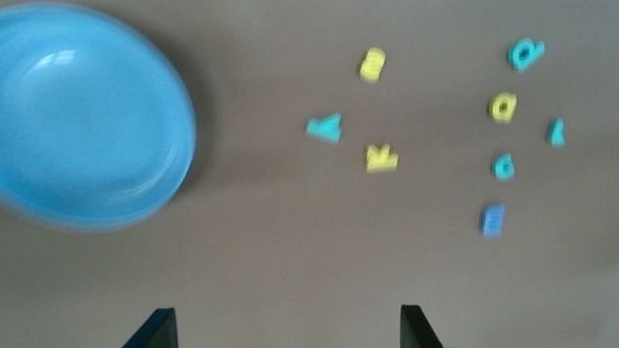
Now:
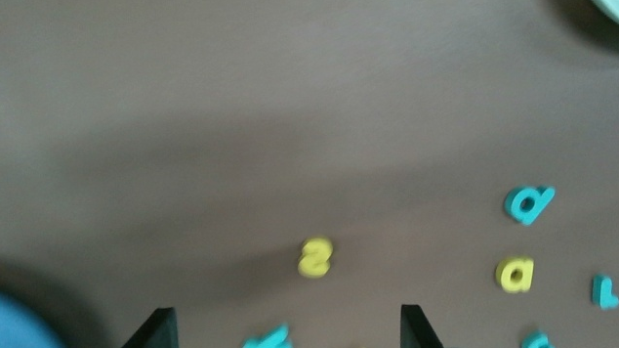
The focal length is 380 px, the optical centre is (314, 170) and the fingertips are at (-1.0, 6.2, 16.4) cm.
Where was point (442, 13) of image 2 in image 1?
out of view
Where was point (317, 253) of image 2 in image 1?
[374, 60]
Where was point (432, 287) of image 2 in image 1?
[444, 106]
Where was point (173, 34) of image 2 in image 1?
out of view
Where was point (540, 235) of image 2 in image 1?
[526, 80]
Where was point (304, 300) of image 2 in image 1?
[357, 97]
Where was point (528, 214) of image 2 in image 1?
[523, 62]
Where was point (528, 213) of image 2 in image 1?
[523, 61]
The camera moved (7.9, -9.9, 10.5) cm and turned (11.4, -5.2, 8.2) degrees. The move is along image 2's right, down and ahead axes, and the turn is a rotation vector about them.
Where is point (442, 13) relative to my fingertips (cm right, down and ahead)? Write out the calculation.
In image 1: out of view, so can't triangulate
Depth by eye ≈ 24.1 cm
Right of the camera ≈ 8.2 cm
Down from the camera ≈ -10.1 cm
Offset = (right, down, depth) - fingertips = (8.2, -10.1, 24.1) - (-1.0, 6.2, 16.4) = (9.2, -16.3, 7.7) cm
Is that point where the fingertips would close? no
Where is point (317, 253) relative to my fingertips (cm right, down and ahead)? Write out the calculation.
In image 1: (374, 60)
Lens distortion: small
Corrected for the turn = (374, 60) rotated by (-11.4, 5.2, -8.2) degrees = (396, 128)
Disparity in y = 128 - 253 = -125 px
Pixels from centre = 128 - 170 = -42 px
Depth = (focal length × move down - pixels from centre × move ahead) / disparity = (380 × (-9.9) - (-42) × 10.5) / (-125) = (-3762 - (-441)) / (-125) = -3321 / (-125) = 26.6 cm
Right of the camera = (x - centre x) × depth / focal length = (317 - 314) × 26.6 / 380 = 0.2 cm
Down from the camera = (y - centre y) × depth / focal length = (253 - 170) × 26.6 / 380 = 5.8 cm
Offset = (right, down, depth) - fingertips = (0.2, 5.8, 26.6) - (-1.0, 6.2, 16.4) = (1.2, -0.4, 10.2) cm
Is that point where the fingertips would close? no
